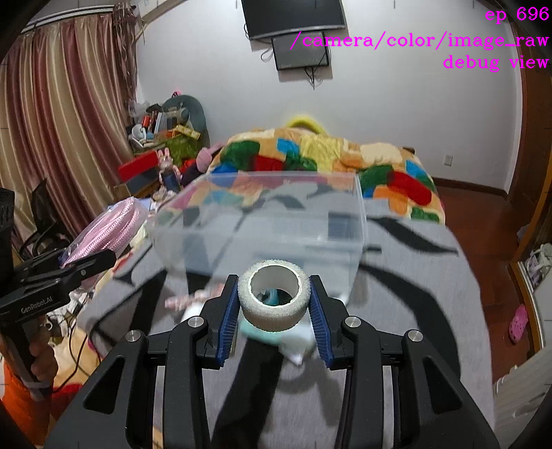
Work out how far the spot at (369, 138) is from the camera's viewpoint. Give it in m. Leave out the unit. 1.48
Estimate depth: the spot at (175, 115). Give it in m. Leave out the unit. 1.58
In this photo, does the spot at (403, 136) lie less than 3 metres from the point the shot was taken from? yep
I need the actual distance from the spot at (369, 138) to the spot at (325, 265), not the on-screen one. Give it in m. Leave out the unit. 1.68
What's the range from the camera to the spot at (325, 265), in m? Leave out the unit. 0.19
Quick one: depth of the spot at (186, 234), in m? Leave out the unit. 0.22
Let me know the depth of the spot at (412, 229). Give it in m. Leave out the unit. 0.28
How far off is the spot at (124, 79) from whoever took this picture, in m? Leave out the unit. 1.32
